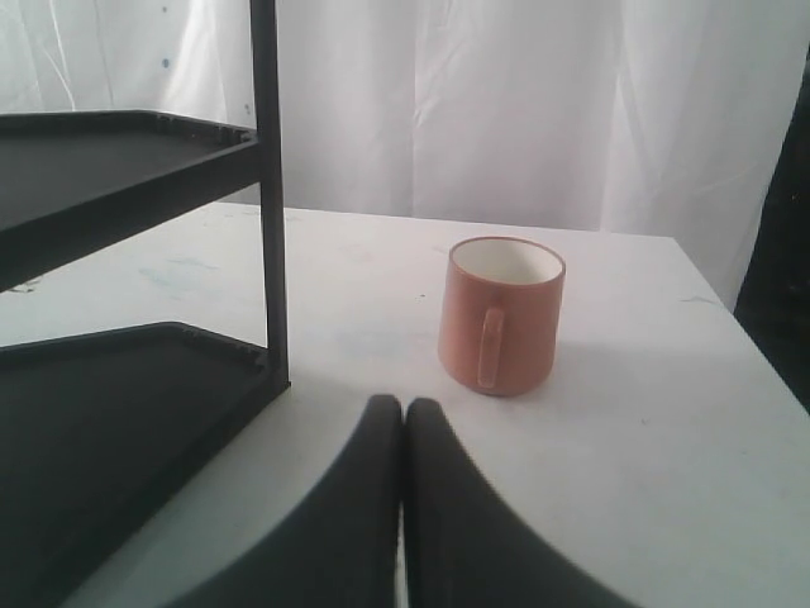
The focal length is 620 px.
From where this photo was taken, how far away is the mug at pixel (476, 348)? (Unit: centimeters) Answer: 42.3 centimeters
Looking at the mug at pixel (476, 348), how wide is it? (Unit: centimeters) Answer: 8.0 centimeters
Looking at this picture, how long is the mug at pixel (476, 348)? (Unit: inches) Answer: 4.7 inches
